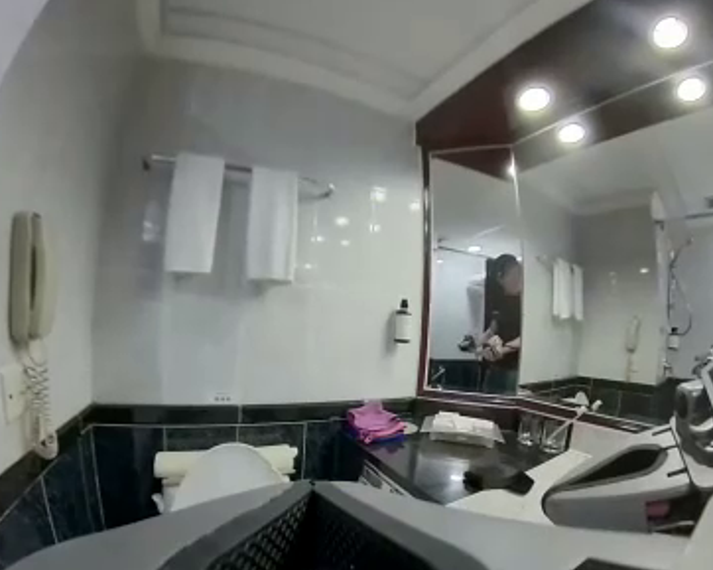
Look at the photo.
Camera-to-point at <564, 255> range? Give it in mm. 1301mm or so.
Let me know the depth of the point at <385, 263>. Give it in mm. Maybe 1162mm.
Report the depth value at the point at <400, 357>. Give it in mm. 1152mm.
distance camera the point at <292, 194>
Give it in mm. It's roughly 918mm from the lens.
What is the depth value of the point at <530, 385>? Give it in mm. Depth: 1103mm.
i need the depth for the point at <292, 407>
Give it in mm. Its depth is about 921mm.
How far off is the point at <349, 375> from whoever took this picture? Give it in mm. 1037mm, roughly.
